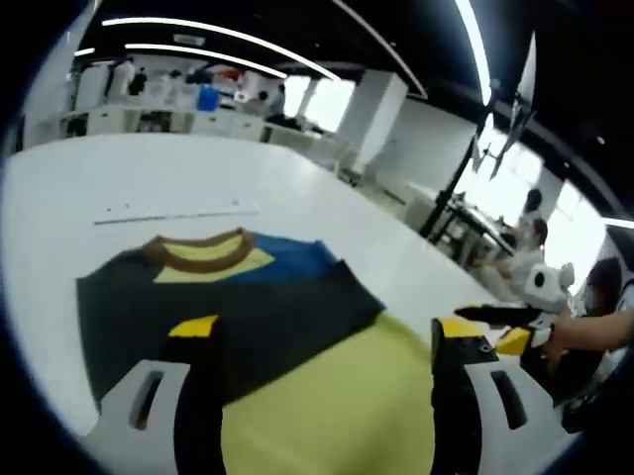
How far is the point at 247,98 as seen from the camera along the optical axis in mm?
4071

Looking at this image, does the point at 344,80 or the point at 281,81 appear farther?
the point at 281,81

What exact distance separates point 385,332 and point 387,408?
0.097 m

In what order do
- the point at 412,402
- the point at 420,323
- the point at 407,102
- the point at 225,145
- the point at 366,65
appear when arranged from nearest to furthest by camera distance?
1. the point at 412,402
2. the point at 420,323
3. the point at 225,145
4. the point at 366,65
5. the point at 407,102

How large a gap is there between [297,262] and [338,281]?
0.057m

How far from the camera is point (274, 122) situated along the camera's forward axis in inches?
90.55

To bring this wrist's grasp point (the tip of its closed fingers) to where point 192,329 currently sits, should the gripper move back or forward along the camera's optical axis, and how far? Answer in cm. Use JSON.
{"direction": "back", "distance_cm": 4.0}

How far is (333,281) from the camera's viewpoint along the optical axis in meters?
0.254

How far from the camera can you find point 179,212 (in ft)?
0.842

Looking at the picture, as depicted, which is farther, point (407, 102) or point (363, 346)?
point (407, 102)

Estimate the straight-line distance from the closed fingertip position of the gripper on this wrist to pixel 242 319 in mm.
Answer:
88

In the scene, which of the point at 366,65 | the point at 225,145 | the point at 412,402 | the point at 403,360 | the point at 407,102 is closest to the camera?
the point at 412,402

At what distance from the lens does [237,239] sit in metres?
0.253

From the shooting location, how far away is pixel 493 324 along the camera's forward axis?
0.214 meters

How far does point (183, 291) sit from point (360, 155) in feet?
13.213

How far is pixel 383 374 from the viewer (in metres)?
0.169

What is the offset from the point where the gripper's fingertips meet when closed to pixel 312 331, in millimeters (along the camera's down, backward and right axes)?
(44, -61, -10)

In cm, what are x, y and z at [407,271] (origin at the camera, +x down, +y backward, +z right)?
(7.5, -37.3, 15.5)

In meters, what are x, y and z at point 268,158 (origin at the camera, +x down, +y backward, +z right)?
(-0.254, -0.681, -0.196)

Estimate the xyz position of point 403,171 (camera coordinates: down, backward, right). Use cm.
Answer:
(-128.3, -413.5, 165.7)

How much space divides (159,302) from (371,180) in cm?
399.9

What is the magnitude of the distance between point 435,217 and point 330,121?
4618 mm

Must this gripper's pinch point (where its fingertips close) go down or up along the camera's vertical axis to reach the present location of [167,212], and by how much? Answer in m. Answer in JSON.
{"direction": "up", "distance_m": 0.079}

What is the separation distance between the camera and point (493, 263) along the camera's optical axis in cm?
121.0

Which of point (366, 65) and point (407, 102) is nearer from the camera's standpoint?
point (366, 65)

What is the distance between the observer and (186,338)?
0.076m

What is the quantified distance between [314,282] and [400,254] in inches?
9.78
